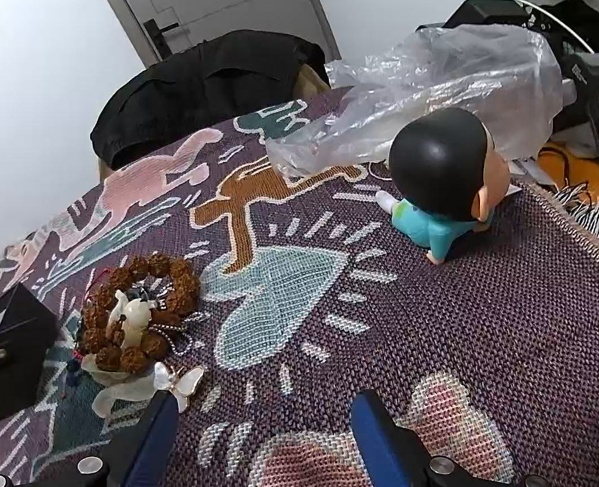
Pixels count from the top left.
How much distance separates the camera from the surface at 498,421? Round it.
approx. 12 centimetres
In this picture, how far from the camera is the surface at 331,466? Round it.
approx. 12 centimetres
Find the real distance, not the image one, between the surface at 498,421 and the surface at 109,457. Round it.
approx. 15 centimetres
From the surface at 473,189, how far is the surface at 418,241? Round it.
approx. 6 centimetres
Let me know whether the surface at 433,255 is farther from the camera than 40 centimetres. Reply YES or NO.
NO
